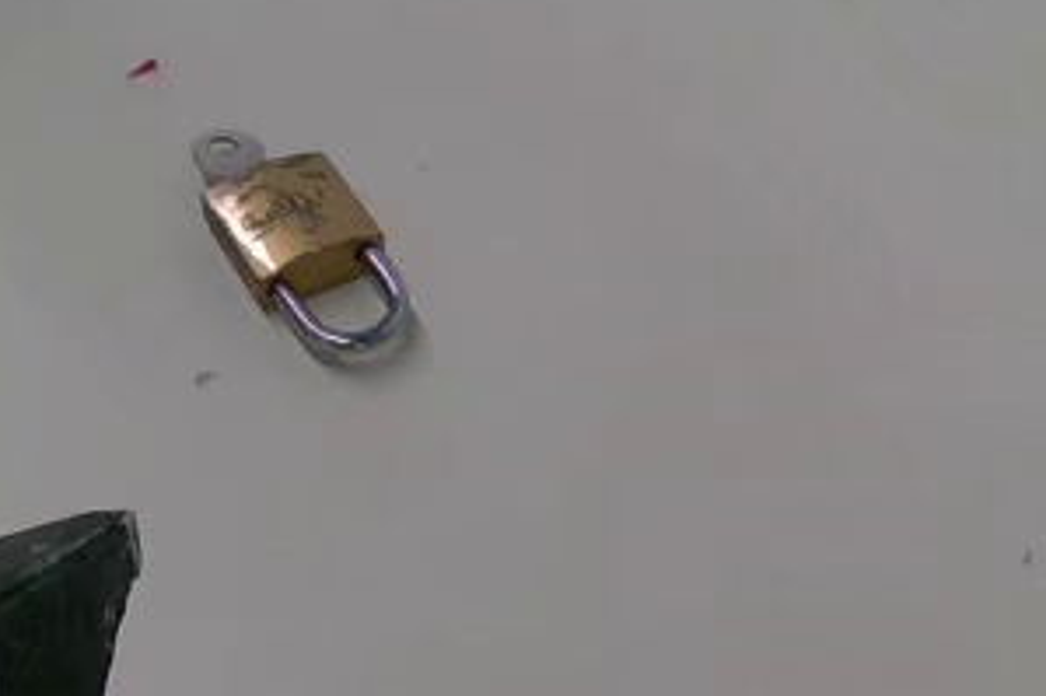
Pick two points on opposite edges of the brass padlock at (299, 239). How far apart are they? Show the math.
Real size ≈ 2.4 cm
Edge pixels: (243, 278), (359, 200)
Size in pixels = √((359 - 243)² + (278 - 200)²) = 140 px
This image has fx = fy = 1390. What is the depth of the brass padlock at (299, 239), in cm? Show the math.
Depth = focal length × real size / size in pixels = 1390 × 2.4 / 140 = 23.8 cm
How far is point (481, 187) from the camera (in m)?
0.24
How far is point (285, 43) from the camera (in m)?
0.26
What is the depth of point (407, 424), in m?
0.21
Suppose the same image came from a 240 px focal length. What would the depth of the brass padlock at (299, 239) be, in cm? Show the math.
Depth = focal length × real size / size in pixels = 240 × 2.4 / 140 = 4.1 cm
